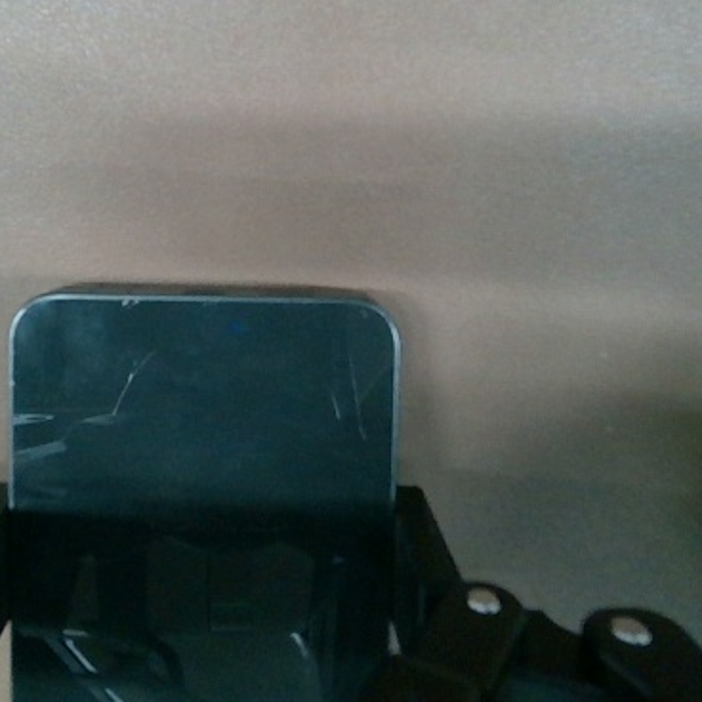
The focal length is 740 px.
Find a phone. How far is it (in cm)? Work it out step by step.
Position in the image: (203, 453)
Endpoints: (10, 494), (393, 494)
Apparent size = 393 - 10 = 383 px
True size ≈ 7.3 cm
Depth = focal length · true size / apparent size = 740 · 7.3 / 383 = 14.1 cm
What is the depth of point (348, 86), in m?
0.140
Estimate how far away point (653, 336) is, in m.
0.148
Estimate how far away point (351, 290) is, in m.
0.149
